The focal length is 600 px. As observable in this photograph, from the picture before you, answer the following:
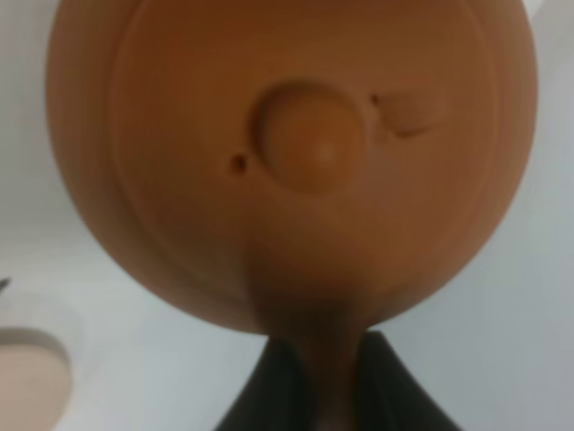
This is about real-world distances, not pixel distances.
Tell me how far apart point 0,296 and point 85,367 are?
8.2 cm

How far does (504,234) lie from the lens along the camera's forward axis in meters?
0.41

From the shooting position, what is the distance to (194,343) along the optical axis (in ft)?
1.16

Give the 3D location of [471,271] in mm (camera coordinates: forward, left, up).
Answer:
(424, -130, -40)

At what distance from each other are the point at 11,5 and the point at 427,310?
1.171 ft

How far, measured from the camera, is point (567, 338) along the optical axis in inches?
15.43

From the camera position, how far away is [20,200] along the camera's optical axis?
0.19m

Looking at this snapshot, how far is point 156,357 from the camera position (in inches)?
13.00

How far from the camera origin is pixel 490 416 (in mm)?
423

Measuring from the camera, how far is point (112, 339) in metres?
0.29

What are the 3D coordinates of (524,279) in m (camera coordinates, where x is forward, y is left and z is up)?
(0.406, -0.160, -0.043)

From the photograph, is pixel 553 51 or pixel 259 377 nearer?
pixel 259 377

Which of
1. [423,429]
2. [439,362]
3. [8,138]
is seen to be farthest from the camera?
[439,362]

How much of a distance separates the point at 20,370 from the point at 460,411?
0.31 metres

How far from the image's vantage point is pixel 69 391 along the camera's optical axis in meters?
0.27

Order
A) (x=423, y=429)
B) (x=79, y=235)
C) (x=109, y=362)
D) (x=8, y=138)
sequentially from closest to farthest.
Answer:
(x=423, y=429) < (x=8, y=138) < (x=79, y=235) < (x=109, y=362)

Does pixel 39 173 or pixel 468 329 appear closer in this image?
pixel 39 173

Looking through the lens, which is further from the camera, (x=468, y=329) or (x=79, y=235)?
(x=468, y=329)

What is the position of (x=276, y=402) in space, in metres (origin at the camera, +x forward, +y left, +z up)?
(0.090, 0.002, -0.028)

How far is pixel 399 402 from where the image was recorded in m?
0.09

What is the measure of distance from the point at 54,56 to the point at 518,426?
0.38 m

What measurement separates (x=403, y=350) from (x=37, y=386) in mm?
275

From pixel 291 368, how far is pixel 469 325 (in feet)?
1.16
